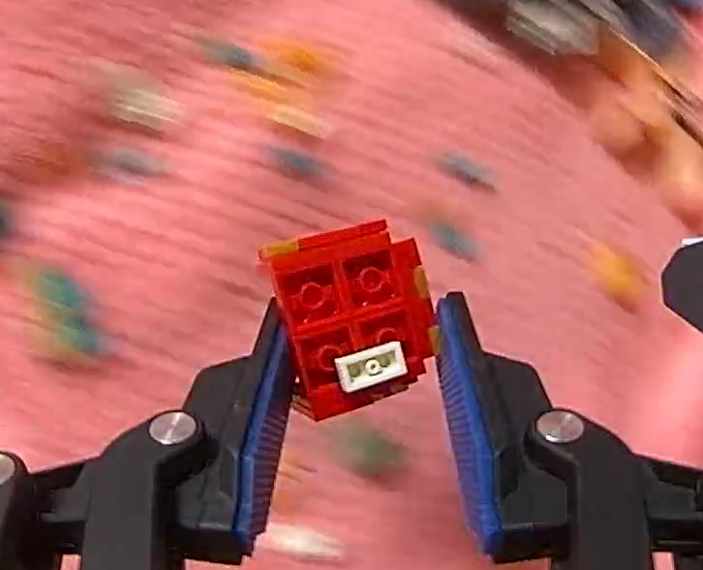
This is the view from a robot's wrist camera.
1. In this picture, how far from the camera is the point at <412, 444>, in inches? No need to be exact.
7
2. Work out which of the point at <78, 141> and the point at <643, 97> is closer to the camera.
point at <78, 141>
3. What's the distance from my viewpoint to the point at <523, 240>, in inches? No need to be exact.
8
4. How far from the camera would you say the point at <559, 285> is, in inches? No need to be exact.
8
